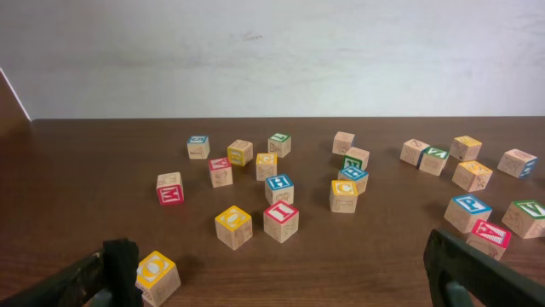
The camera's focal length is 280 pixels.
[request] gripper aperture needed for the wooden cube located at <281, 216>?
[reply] ~1.7 in
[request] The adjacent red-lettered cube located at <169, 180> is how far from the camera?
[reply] ~14.8 in
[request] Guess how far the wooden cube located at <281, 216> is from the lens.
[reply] ~12.3 in
